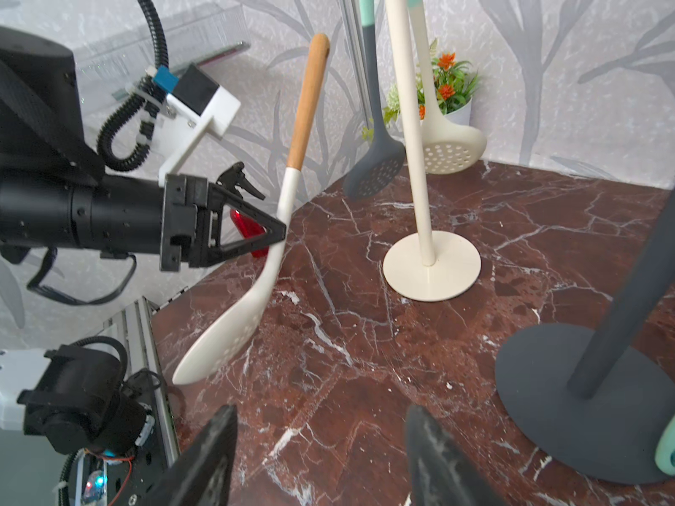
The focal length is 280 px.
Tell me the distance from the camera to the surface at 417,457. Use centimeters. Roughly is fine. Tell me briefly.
8 cm.
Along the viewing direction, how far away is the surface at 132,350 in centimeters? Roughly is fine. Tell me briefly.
50 cm, roughly.
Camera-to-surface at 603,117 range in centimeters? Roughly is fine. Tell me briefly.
47 cm.
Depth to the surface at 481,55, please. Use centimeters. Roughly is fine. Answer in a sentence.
Its depth is about 54 cm.
